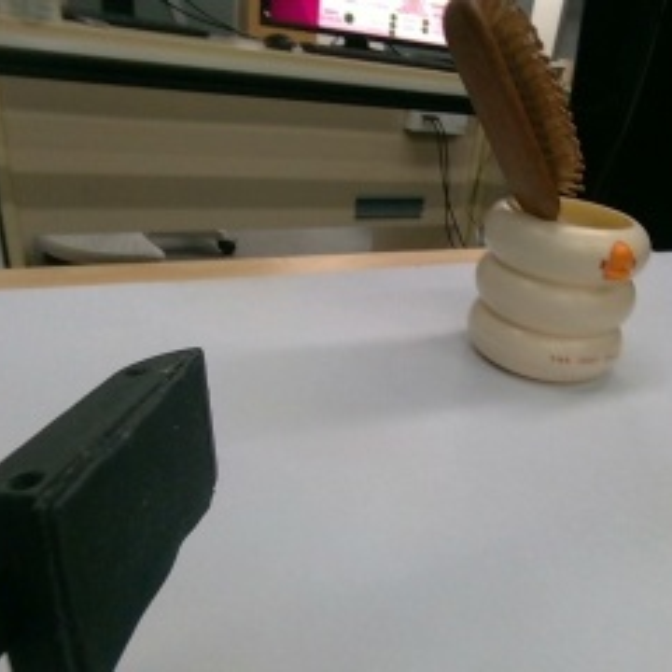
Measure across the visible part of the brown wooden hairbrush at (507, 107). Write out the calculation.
True size ≈ 4.7 cm
Edges: (479, 120), (561, 84)
Size in pixels = √((561 − 479)² + (120 − 84)²) = 90 px
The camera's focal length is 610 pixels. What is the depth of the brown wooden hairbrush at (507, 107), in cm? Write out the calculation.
Distance = focal length × true size ÷ size in pixels = 610 × 4.7 ÷ 90 = 31.9 cm
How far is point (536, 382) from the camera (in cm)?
37.8
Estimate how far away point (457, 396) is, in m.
0.35
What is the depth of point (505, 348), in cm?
37.5
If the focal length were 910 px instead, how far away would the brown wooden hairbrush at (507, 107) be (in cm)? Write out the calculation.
Distance = focal length × true size ÷ size in pixels = 910 × 4.7 ÷ 90 = 47.5 cm
